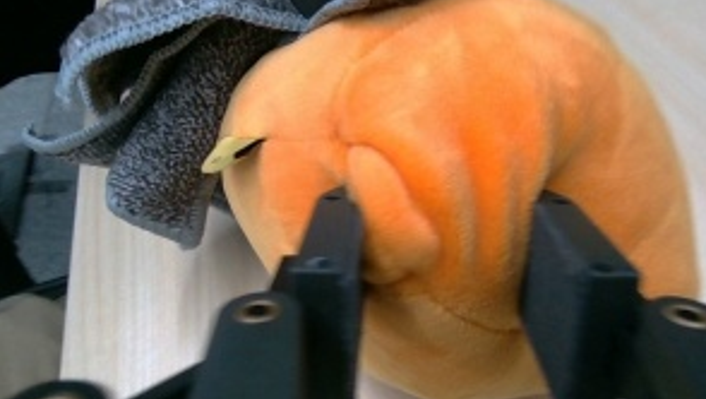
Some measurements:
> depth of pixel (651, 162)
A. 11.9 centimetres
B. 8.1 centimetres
A
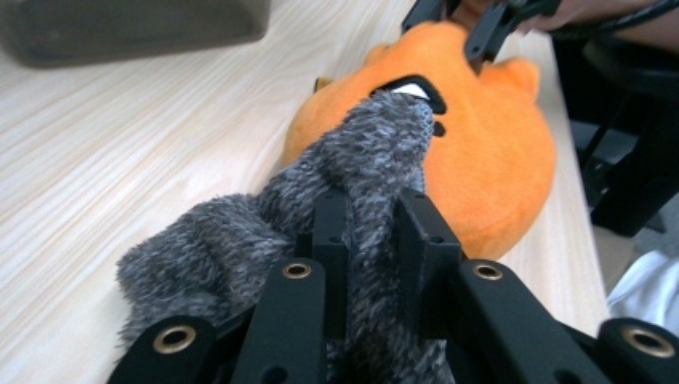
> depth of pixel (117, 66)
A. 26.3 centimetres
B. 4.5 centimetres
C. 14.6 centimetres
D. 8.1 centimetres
A
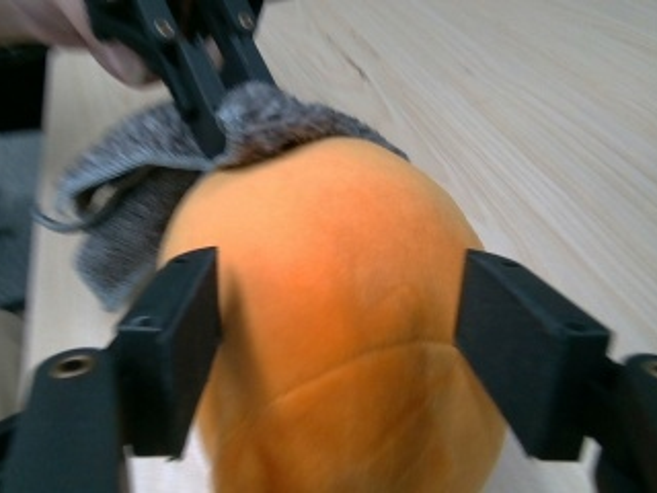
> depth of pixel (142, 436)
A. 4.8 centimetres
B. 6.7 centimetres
B
